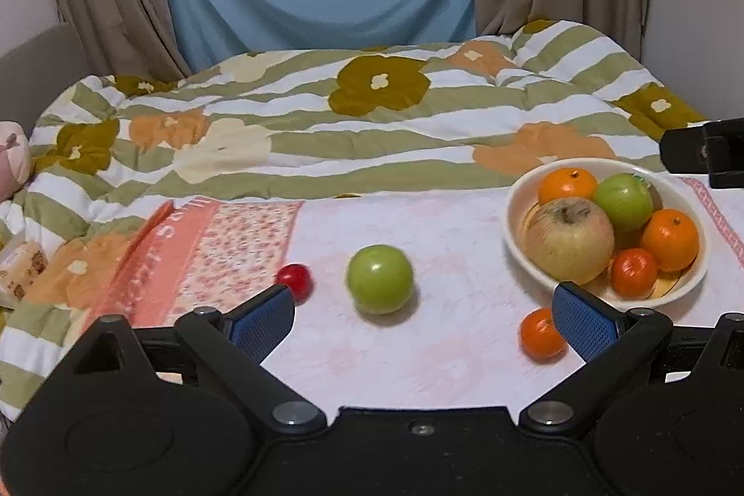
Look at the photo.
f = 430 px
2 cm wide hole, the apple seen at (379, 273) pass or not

nope

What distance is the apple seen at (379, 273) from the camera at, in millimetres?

325 mm

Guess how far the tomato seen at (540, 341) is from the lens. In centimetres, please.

28.8 cm

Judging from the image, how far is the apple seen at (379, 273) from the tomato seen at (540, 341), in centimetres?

13.1 cm

